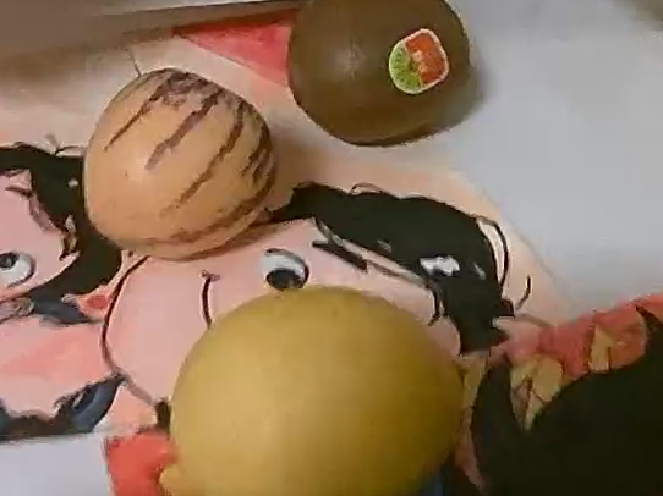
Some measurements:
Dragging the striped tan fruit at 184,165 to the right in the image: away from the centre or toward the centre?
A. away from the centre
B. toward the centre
B. toward the centre
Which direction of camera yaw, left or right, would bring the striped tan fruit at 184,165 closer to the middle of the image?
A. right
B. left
B. left
